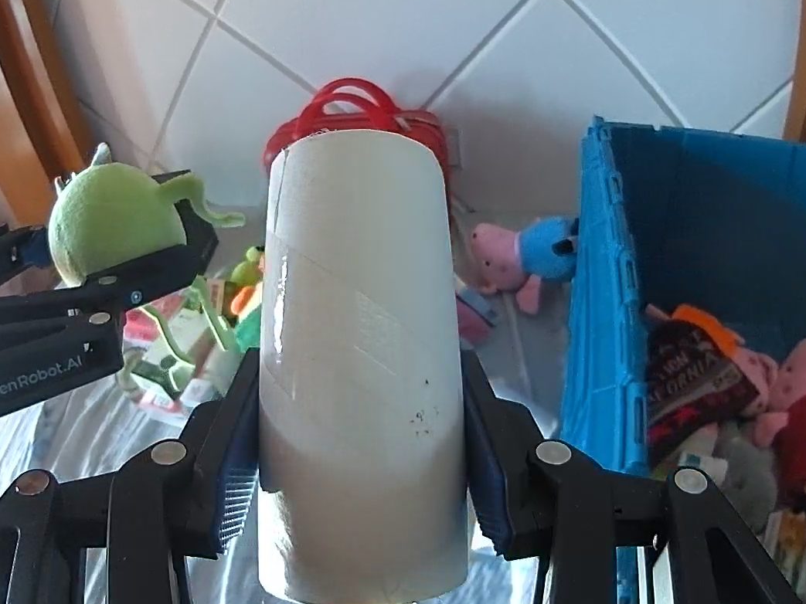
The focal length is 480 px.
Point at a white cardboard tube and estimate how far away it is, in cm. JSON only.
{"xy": [360, 358], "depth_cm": 9.3}
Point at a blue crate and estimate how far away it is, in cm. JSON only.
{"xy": [777, 240], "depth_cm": 46.7}
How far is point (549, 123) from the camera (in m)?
0.745
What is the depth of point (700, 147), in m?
0.459
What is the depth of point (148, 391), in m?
0.595
